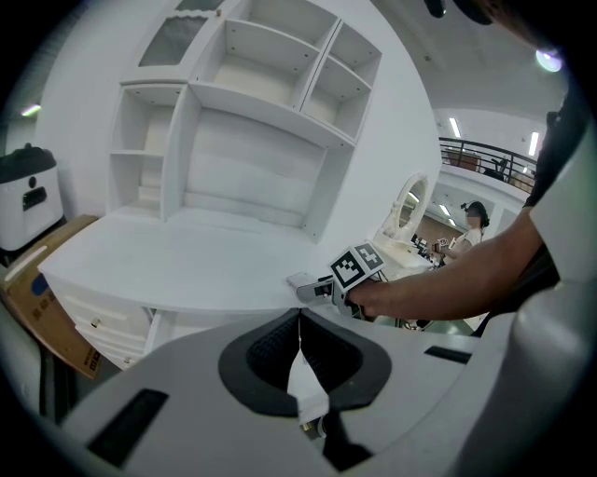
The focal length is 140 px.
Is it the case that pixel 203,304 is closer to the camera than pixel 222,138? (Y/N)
Y
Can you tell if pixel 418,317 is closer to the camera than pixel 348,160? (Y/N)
Y
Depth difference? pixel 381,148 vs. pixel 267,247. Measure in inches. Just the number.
12.7
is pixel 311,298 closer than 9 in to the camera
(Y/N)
N
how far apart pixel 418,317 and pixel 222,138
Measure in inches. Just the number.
36.2
